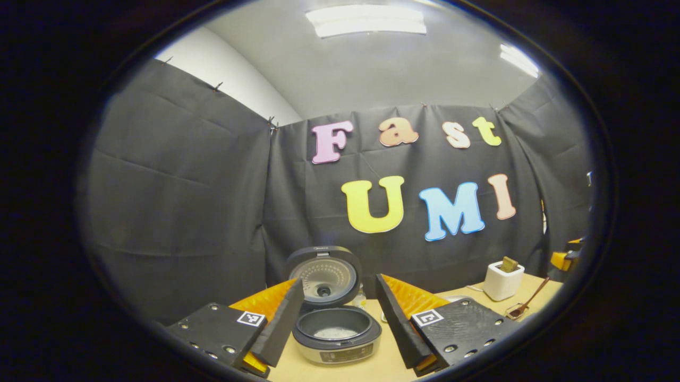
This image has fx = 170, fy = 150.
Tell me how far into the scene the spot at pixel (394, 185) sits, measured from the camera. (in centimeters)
89.0

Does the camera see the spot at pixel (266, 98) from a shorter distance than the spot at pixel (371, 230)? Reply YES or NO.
NO

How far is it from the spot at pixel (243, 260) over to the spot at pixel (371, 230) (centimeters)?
74.4

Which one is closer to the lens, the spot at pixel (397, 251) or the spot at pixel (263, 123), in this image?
spot at pixel (397, 251)

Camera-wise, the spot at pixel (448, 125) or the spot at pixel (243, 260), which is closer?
spot at pixel (243, 260)

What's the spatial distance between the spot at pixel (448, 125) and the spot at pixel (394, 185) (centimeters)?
67.9

